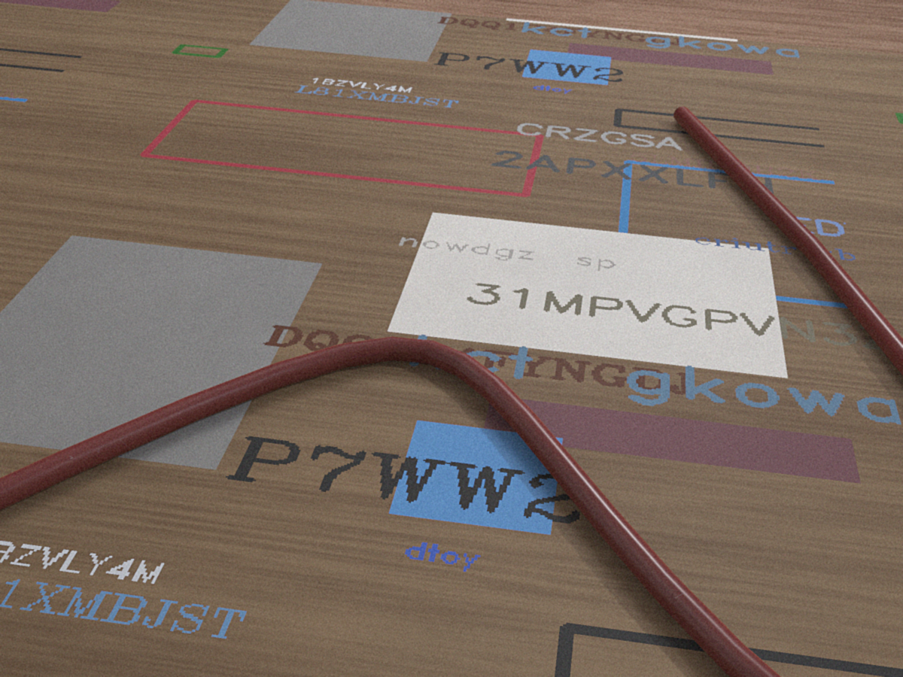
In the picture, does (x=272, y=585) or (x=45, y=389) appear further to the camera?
(x=45, y=389)

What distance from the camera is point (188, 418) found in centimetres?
32.1

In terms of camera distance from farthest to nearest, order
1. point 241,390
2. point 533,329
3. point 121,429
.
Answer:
point 533,329, point 241,390, point 121,429

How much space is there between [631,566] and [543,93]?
30.8cm

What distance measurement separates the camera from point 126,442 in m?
0.309

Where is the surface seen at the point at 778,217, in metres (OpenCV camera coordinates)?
(0.111, -0.041, 0.439)

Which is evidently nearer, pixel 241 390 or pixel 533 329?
pixel 241 390

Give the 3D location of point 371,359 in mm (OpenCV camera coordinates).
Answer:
(-22, 6, 350)

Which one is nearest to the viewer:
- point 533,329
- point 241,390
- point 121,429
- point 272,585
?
point 272,585

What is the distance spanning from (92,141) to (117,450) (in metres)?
0.204

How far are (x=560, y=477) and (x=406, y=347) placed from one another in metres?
0.067

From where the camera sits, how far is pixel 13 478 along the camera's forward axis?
0.957ft

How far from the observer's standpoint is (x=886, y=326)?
373mm

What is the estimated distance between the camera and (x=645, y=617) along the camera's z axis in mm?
272

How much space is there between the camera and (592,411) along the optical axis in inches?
13.34

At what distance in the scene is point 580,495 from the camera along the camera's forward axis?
29.9cm

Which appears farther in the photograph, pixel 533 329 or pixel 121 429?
pixel 533 329

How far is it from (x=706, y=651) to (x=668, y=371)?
112 millimetres

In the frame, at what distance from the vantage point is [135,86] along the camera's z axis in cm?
53.1

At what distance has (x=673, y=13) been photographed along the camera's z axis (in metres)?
3.435

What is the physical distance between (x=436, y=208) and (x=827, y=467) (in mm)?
173

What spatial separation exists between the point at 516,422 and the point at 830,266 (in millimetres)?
138

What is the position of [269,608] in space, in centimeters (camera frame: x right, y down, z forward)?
(-3.8, 5.6, 26.9)
